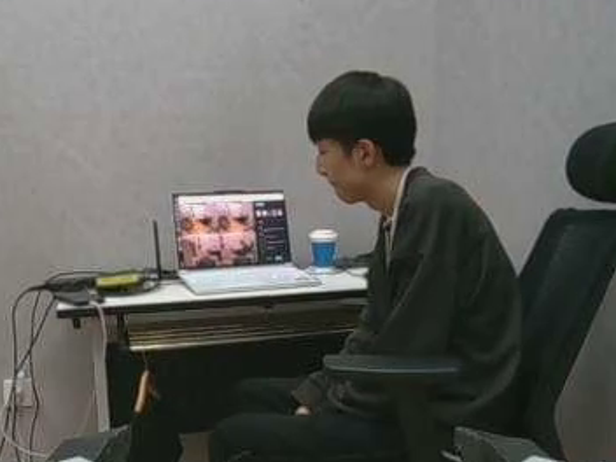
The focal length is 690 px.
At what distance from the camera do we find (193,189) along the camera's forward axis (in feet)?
7.186

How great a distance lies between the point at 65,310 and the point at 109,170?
64.5 cm

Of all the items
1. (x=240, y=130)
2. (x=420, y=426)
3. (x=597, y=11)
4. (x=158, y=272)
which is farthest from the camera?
(x=240, y=130)

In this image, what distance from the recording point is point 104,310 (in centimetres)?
161.6

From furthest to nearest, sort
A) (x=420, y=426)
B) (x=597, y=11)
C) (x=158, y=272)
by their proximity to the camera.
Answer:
1. (x=158, y=272)
2. (x=597, y=11)
3. (x=420, y=426)

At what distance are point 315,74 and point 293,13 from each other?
20.3 cm

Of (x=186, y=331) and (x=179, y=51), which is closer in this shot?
(x=186, y=331)

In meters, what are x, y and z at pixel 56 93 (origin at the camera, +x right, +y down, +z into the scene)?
(-0.756, -0.412, 2.051)

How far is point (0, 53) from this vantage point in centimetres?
199.9

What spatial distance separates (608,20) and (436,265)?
2.603 feet

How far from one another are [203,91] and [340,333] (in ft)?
2.925

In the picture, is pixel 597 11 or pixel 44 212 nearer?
pixel 597 11

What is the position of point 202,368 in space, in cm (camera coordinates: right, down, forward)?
(-31.5, 41.0, 200.5)

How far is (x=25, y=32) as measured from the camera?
2014 millimetres

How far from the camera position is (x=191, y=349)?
1.712 metres

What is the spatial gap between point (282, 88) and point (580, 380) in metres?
1.243

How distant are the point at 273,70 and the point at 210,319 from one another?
2.903 feet

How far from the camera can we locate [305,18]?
2257mm

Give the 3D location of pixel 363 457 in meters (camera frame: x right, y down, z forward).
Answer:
(0.107, 0.442, 1.314)

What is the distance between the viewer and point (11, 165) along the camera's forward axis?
2026mm

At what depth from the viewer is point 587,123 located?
1.687m

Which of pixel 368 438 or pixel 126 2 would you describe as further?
pixel 126 2

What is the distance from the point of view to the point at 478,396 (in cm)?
127.4
